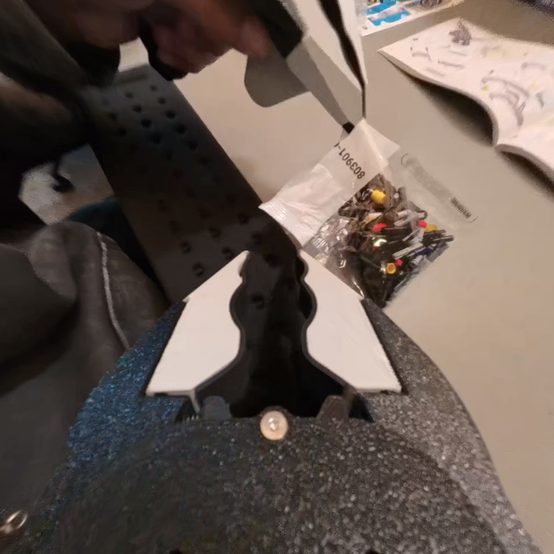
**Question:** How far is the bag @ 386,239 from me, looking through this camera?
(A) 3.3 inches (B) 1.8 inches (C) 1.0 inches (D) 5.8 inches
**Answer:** (D) 5.8 inches

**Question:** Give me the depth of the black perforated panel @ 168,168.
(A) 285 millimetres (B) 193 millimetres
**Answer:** (B) 193 millimetres

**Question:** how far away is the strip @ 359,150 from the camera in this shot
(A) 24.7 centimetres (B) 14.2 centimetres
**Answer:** (B) 14.2 centimetres

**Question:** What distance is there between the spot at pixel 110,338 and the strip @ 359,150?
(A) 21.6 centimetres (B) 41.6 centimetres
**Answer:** (A) 21.6 centimetres

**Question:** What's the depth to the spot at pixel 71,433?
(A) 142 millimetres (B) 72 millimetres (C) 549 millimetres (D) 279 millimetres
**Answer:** (A) 142 millimetres

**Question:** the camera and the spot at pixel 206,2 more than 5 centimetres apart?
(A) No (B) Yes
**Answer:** (B) Yes

